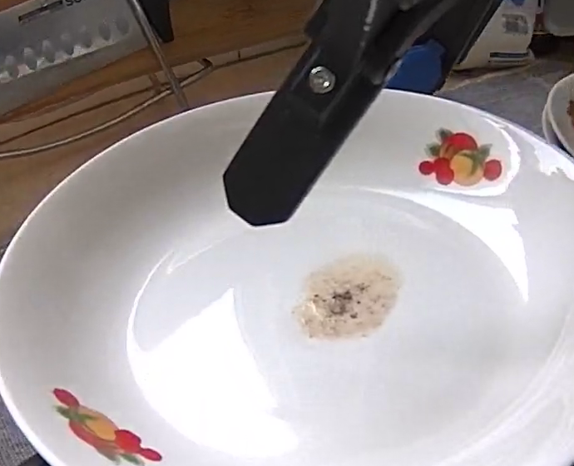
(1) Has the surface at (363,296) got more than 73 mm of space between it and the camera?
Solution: Yes.
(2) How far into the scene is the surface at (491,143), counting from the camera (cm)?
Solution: 19.2
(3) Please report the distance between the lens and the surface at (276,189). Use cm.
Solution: 14.0
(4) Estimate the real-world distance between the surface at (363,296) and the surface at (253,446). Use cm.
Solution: 5.9
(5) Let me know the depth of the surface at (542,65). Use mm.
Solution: 421
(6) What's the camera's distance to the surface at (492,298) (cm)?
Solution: 16.8
